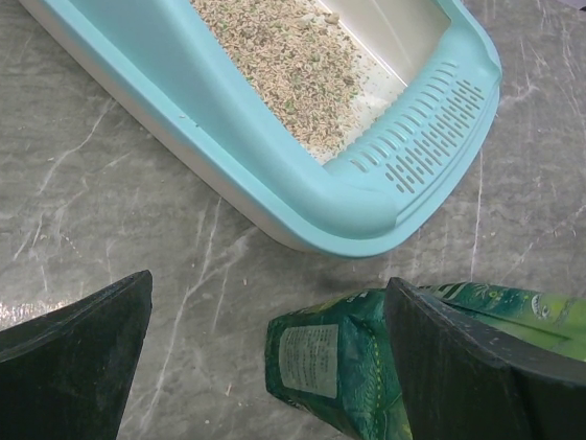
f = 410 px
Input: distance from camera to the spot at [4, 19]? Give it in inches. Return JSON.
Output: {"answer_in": 14.4}
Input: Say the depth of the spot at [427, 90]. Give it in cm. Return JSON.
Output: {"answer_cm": 37.6}
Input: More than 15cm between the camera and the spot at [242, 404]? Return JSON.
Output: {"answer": true}
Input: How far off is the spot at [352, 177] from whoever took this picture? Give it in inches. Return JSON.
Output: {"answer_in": 12.2}
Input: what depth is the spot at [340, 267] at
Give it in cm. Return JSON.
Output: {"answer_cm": 39.9}
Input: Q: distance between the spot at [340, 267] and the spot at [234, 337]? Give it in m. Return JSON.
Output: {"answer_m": 0.123}
